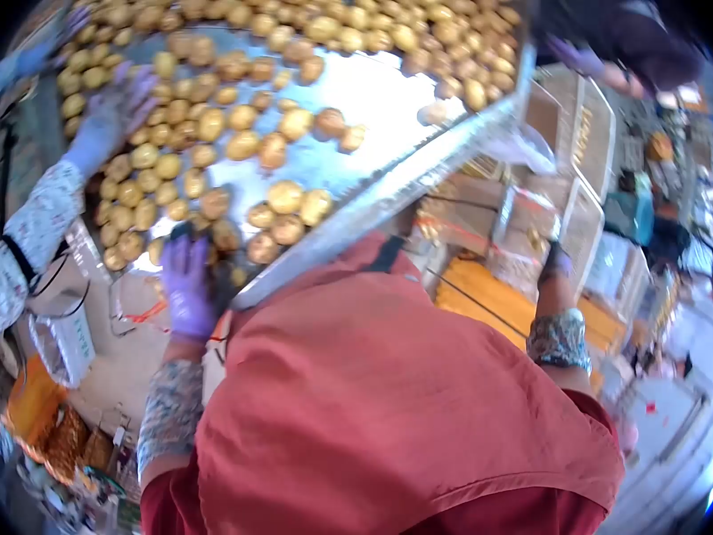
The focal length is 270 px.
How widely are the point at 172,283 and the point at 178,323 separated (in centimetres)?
5.3

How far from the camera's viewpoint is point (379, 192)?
37.4 centimetres

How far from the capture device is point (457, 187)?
42.27 inches

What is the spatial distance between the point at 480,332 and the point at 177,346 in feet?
1.210

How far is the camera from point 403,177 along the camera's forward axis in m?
0.377

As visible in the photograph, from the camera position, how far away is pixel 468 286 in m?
1.261

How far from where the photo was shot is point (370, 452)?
0.138 m

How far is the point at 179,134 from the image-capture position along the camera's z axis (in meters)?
0.296

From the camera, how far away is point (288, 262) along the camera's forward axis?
1.243 feet

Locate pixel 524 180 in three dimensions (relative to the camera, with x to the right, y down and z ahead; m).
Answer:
(0.724, -0.382, 0.977)

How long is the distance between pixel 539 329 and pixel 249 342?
384mm

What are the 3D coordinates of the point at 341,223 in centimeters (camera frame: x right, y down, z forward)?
(-2.0, -6.0, 37.2)

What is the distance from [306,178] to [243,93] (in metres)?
0.173

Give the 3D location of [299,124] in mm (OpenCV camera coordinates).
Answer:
(-78, -197, 335)

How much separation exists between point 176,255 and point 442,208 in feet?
3.289

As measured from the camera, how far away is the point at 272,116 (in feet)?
1.170

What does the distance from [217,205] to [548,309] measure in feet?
1.686

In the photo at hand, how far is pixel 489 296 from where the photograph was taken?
1.255m
